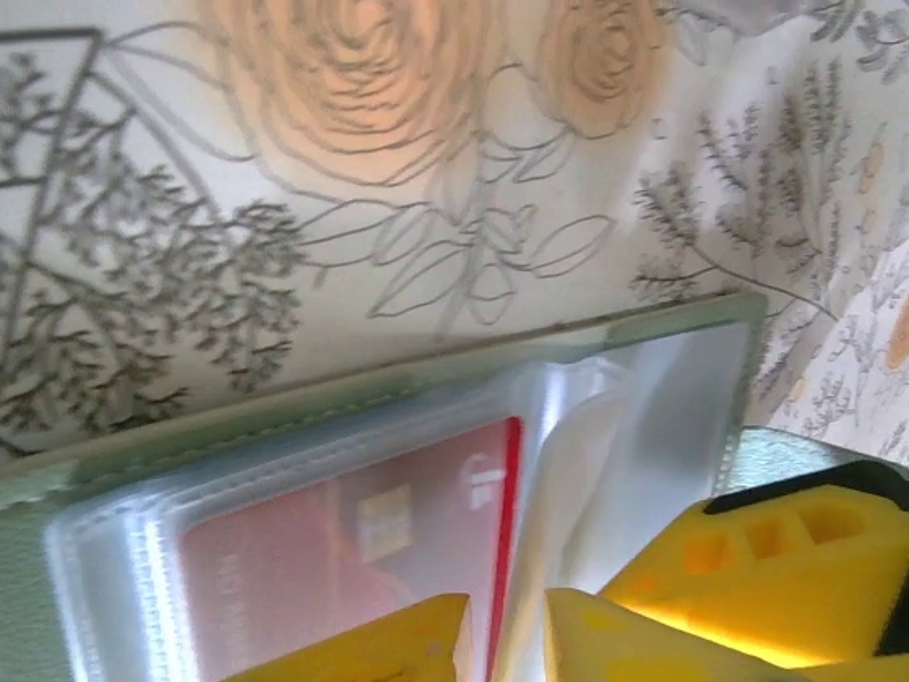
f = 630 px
the card holder seen at [158, 559] lateral offset	1.7 inches to the left
the card holder seen at [158, 559] vertical misalignment, end effector frame	0.8 inches up
